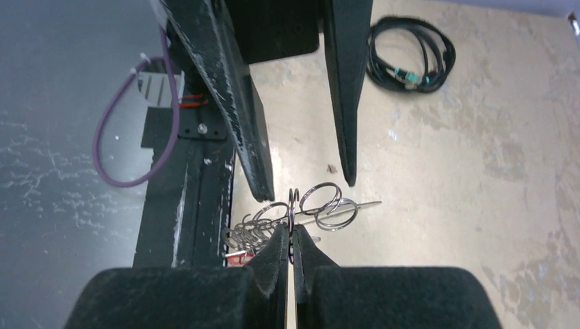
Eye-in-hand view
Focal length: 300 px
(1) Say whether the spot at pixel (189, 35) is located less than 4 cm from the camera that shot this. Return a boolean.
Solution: False
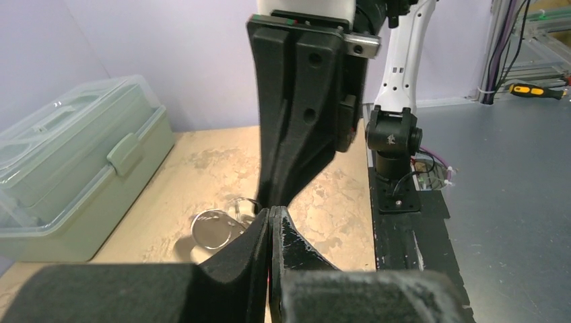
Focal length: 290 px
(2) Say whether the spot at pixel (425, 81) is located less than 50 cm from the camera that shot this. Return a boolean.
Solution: False
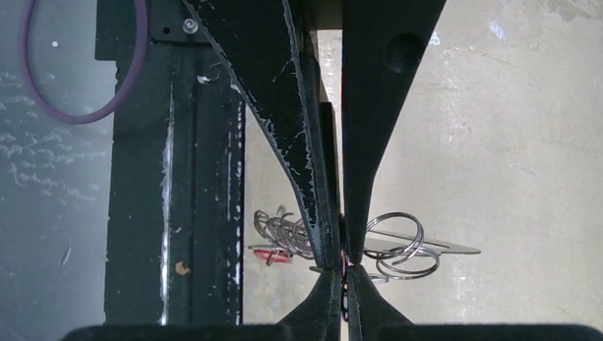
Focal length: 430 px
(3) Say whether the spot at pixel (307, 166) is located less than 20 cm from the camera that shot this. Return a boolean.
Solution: True
